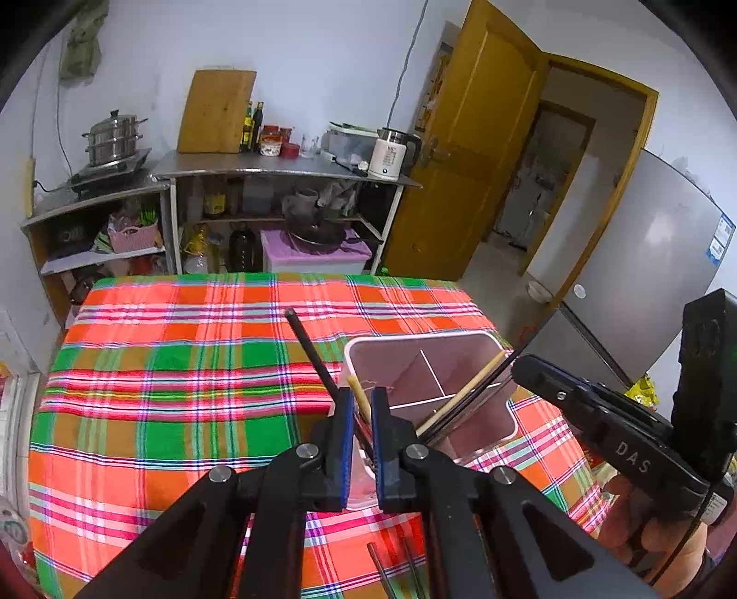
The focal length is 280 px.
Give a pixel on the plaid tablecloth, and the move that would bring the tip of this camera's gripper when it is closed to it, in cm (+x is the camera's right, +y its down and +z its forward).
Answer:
[184,369], offset (-20.9, 2.0, 14.6)

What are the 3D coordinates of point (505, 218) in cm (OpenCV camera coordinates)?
(186.2, -138.3, 325.3)

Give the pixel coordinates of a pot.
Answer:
(113, 138)

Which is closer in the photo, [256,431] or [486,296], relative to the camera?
[256,431]

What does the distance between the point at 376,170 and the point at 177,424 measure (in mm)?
1245

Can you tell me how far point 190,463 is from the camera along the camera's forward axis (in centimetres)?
20.7

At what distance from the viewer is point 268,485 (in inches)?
2.44

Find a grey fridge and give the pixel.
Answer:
(654, 258)

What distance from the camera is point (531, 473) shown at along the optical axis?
28.9 centimetres

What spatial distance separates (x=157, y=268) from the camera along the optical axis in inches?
41.35

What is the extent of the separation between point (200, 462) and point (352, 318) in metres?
0.299

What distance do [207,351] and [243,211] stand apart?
4.039 feet

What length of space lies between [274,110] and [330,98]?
1.000 ft

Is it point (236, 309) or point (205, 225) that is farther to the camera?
point (205, 225)

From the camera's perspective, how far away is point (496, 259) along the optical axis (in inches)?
114.31

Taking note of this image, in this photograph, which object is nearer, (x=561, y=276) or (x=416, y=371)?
(x=416, y=371)

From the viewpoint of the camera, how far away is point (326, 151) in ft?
4.312

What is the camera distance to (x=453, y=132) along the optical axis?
1211 millimetres

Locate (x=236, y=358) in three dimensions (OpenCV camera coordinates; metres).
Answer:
(-0.153, 0.043, 0.312)

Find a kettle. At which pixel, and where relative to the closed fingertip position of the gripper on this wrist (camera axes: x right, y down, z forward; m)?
[392,152], offset (0.119, -0.786, 0.960)

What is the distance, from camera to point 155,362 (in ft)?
0.885

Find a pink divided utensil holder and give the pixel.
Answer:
[369, 350]
